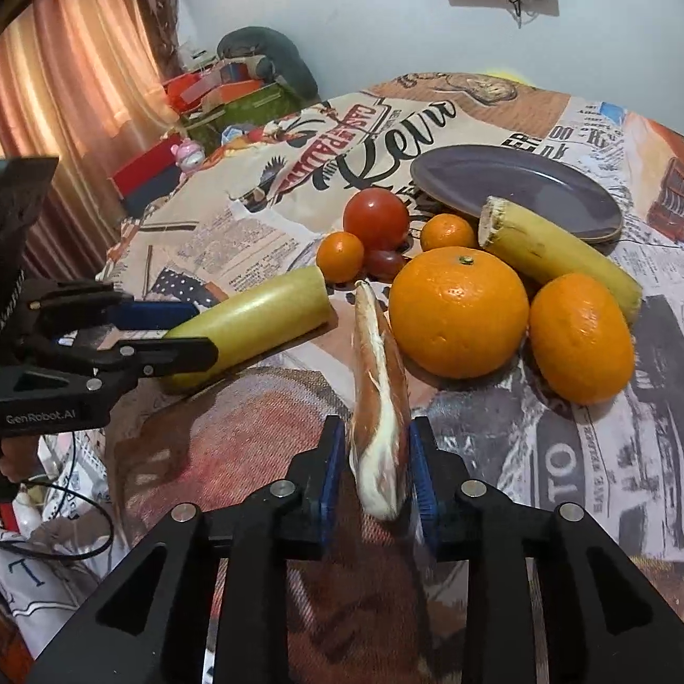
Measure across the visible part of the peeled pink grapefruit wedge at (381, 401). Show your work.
Actual size: about 1.8 cm
Opposite edges: (355, 400), (409, 403)
Apparent size = sqrt((409 - 355)^2 + (403 - 400)^2) = 54 px
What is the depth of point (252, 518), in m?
0.065
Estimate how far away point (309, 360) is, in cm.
17.2
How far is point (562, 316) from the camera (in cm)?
11.9
